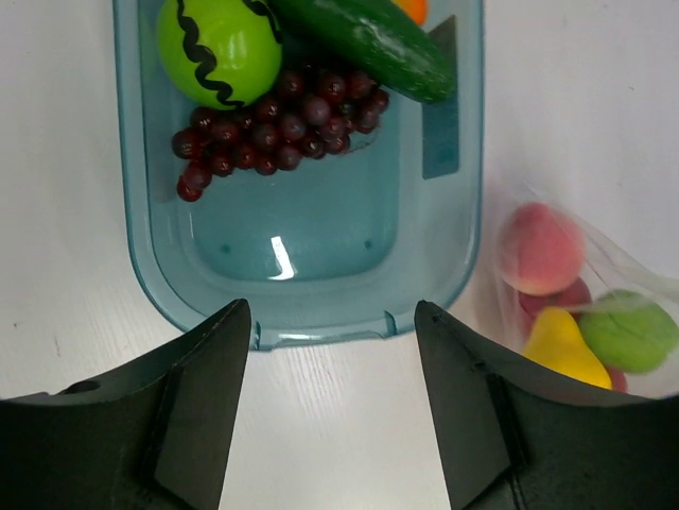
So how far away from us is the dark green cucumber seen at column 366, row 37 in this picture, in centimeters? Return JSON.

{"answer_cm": 27.9}

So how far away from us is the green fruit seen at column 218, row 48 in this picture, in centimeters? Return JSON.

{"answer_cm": 25.4}

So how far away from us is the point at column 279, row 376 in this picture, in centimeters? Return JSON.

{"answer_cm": 36.7}

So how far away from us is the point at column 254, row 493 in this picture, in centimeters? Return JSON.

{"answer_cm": 36.6}

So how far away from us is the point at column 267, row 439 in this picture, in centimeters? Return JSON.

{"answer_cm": 36.7}

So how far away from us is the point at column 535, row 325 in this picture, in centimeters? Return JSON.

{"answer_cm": 36.3}

